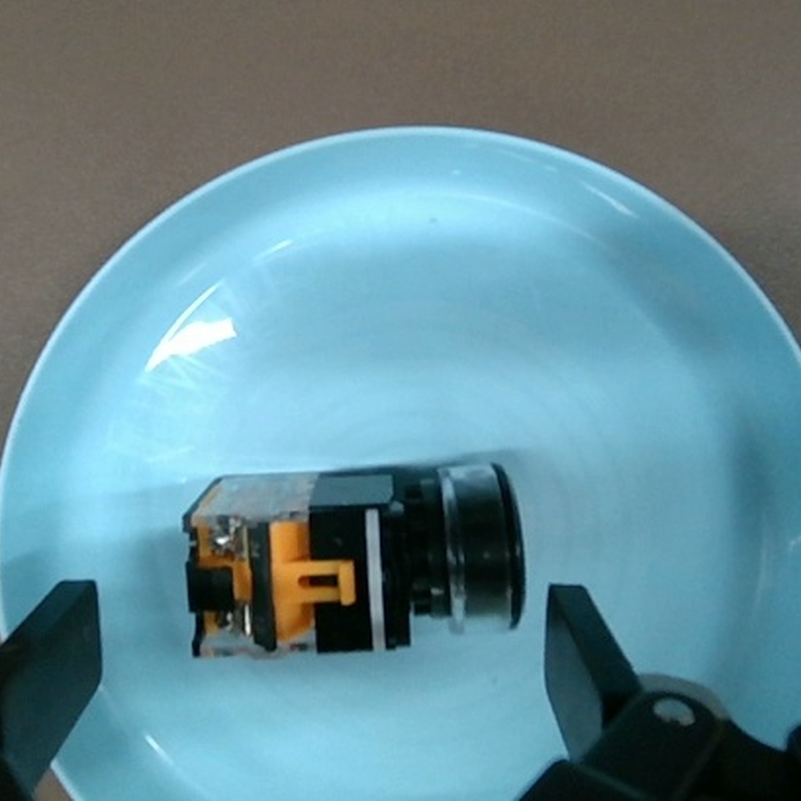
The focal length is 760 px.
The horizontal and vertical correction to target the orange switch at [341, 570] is 0 cm right and 2 cm up.
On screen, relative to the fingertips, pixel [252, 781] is lower.
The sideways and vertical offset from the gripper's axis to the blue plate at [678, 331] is 8 cm right and 6 cm up.
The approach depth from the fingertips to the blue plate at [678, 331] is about 1 cm.
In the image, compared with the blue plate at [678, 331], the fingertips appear lower.
